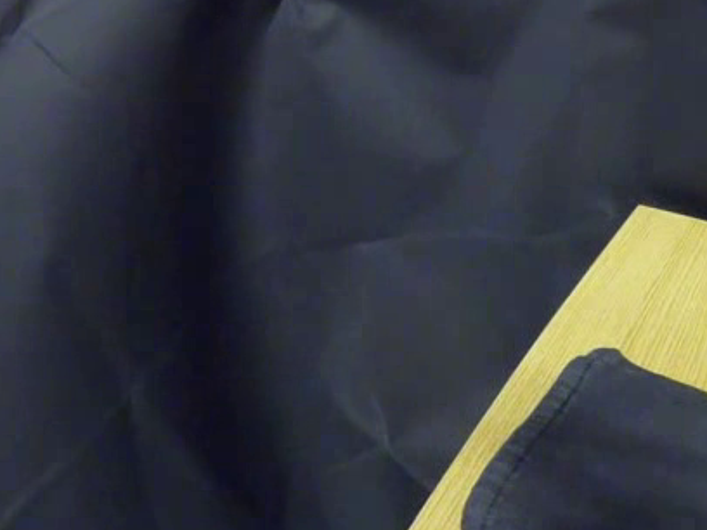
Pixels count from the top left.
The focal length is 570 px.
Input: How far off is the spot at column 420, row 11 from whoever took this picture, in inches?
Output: Approximately 15.5 inches
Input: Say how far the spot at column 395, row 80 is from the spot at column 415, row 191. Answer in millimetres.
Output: Approximately 111 millimetres
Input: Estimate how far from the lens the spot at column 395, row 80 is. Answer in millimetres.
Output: Approximately 434 millimetres
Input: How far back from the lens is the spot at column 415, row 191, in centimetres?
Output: Approximately 48.1 centimetres
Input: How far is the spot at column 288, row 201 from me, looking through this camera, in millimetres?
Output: Approximately 505 millimetres
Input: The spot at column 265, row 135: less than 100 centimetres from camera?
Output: Yep
